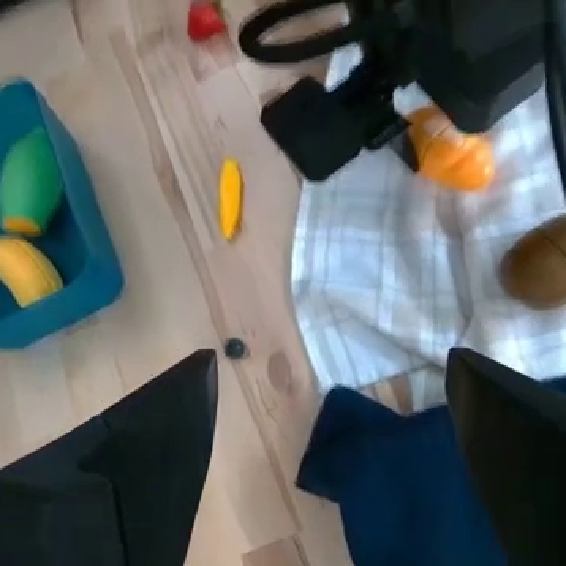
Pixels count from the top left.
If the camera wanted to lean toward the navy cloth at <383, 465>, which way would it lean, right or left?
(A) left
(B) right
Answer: B
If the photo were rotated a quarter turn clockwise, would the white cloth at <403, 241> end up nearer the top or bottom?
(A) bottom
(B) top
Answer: A
